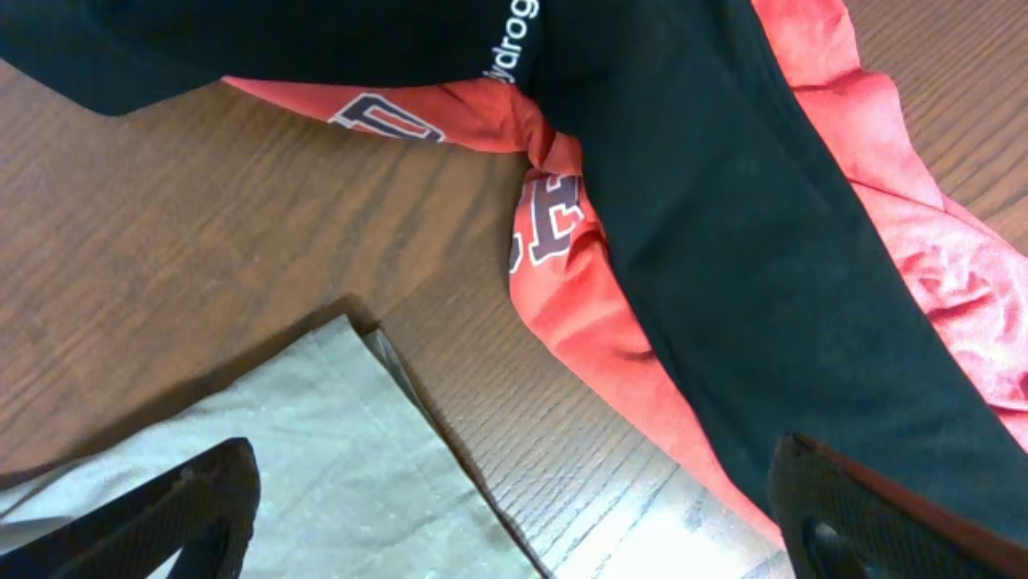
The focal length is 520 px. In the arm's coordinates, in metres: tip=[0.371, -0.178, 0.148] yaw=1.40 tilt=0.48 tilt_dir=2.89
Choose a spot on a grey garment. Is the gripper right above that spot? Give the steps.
Grey garment: pixel (373, 512)
Going straight down, the gripper lands at: (496, 376)
Error right in the image ≈ -0.058 m
Error up in the image ≈ -0.065 m
Image right, in the arm's axes = (cos(yaw), sin(yaw)) = (cos(1.40), sin(1.40)) = (0.170, 0.985)
Image up, in the arm's axes = (-sin(yaw), cos(yaw)) = (-0.985, 0.170)
Move = error right * image right + error up * image up = -0.058 * (0.170, 0.985) + (-0.065) * (-0.985, 0.170) = (0.054, -0.068) m
New position = tip + move = (0.371, -0.178) + (0.054, -0.068) = (0.425, -0.246) m
Distance to move = sqrt(0.054^2 + (-0.068)^2) = 0.087 m
Lined up (within 0.02 m)? 0.087 >= 0.02, so no
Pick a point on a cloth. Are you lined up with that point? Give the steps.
Cloth: pixel (961, 266)
Going straight down, the gripper lands at: (496, 376)
Error right in the image ≈ 0.224 m
Error up in the image ≈ 0.054 m
Image right, in the arm's axes = (cos(yaw), sin(yaw)) = (cos(1.40), sin(1.40)) = (0.170, 0.985)
Image up, in the arm's axes = (-sin(yaw), cos(yaw)) = (-0.985, 0.170)
Move = error right * image right + error up * image up = 0.224 * (0.170, 0.985) + 0.054 * (-0.985, 0.170) = (-0.015, 0.230) m
New position = tip + move = (0.371, -0.178) + (-0.015, 0.230) = (0.356, 0.052) m
Distance to move = sqrt((-0.015)^2 + 0.230^2) = 0.230 m
Lined up (within 0.02 m)? 0.230 >= 0.02, so no
